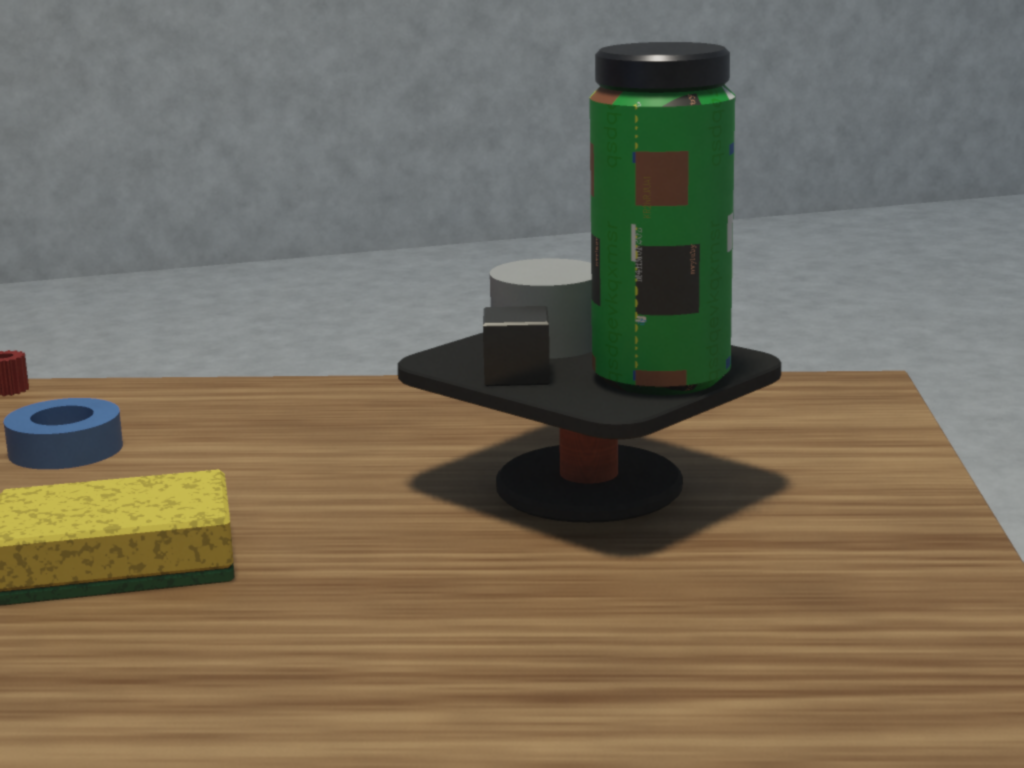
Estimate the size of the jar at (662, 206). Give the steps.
True size ≈ 14.9 cm
Opposite edges: (662, 42), (662, 394)
Size in the image = 394 − 42 = 352 px
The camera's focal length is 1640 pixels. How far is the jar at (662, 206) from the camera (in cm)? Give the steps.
Distance = focal length × true size / size in the image = 1640 × 14.9 / 352 = 69.4 cm
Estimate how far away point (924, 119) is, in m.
4.457
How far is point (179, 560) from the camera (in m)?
0.684
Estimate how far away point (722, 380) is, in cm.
73.2
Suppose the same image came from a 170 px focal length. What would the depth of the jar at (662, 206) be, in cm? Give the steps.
Distance = focal length × true size / size in the image = 170 × 14.9 / 352 = 7.2 cm
